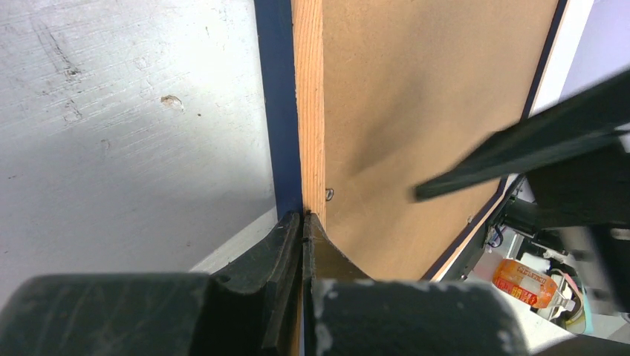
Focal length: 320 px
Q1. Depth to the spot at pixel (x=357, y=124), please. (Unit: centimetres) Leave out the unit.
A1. 17.6

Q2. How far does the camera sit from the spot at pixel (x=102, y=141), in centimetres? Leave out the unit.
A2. 9.4

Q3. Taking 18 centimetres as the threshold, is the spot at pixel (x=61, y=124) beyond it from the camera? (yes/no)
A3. no

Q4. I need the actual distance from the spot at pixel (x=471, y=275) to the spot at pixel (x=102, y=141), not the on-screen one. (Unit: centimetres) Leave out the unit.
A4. 73.3

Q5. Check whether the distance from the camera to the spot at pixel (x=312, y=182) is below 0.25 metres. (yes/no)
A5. yes

